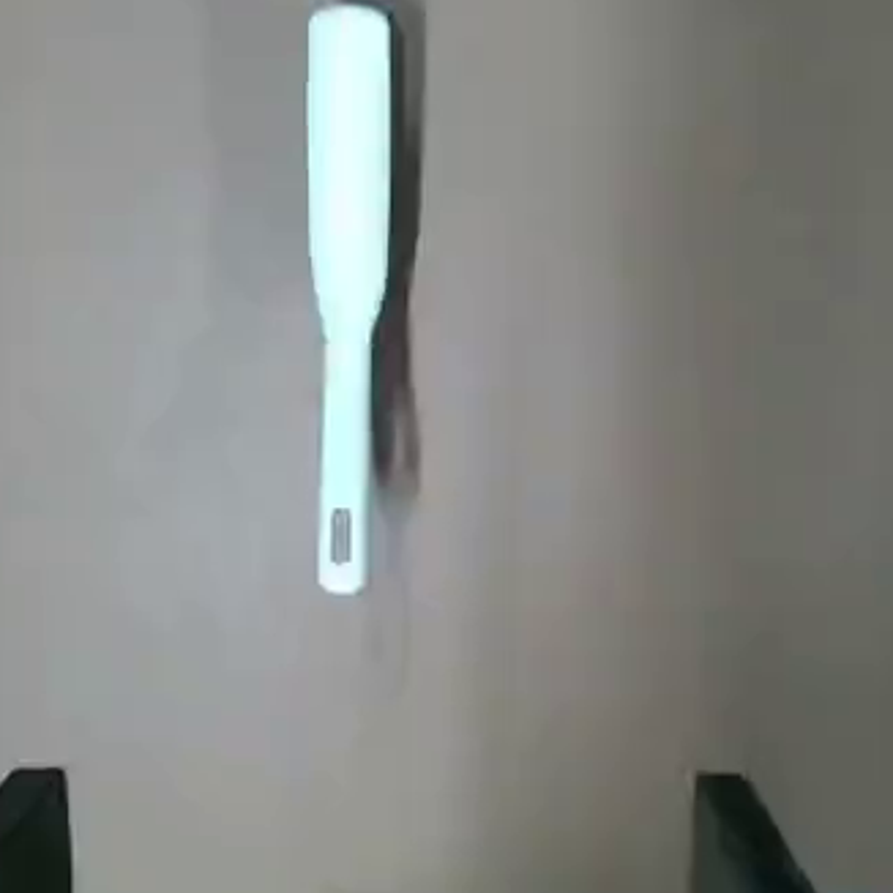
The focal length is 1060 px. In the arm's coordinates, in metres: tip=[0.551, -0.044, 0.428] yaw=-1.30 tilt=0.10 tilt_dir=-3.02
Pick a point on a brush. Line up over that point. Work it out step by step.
Brush: pixel (348, 296)
Where the gripper would land: (453, 367)
Gap right in the image ≈ -0.051 m
Gap up in the image ≈ 0.042 m
Image right, in the arm's axes = (cos(yaw), sin(yaw)) = (cos(-1.30), sin(-1.30)) = (0.267, -0.964)
Image up, in the arm's axes = (-sin(yaw), cos(yaw)) = (0.964, 0.267)
Move = gap right * image right + gap up * image up = -0.051 * (0.267, -0.964) + 0.042 * (0.964, 0.267) = (0.027, 0.060) m
Target = tip + move = (0.551, -0.044) + (0.027, 0.060) = (0.578, 0.016) m
Distance to move = sqrt(0.027^2 + 0.060^2) = 0.066 m
Lined up before the move (within 0.02 m)? 0.066 >= 0.02, so no
